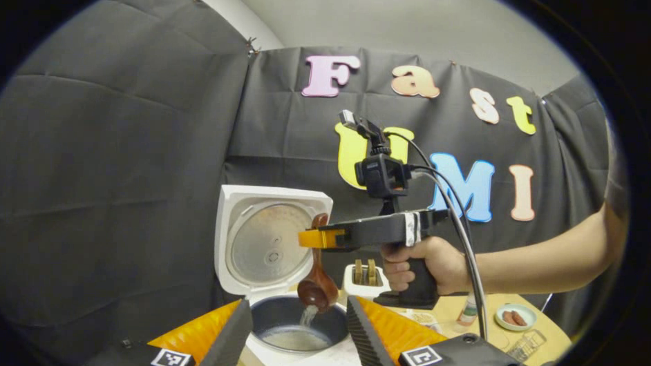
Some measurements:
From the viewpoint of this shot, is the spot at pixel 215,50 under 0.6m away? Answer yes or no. no
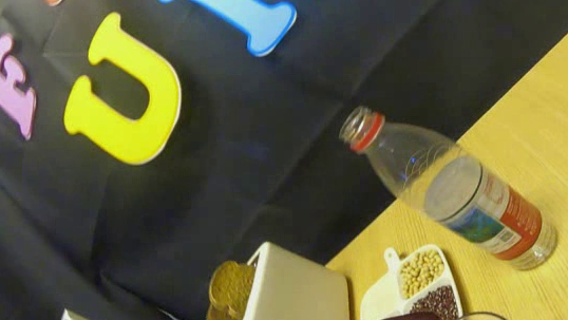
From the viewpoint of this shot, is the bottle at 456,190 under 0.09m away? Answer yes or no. no
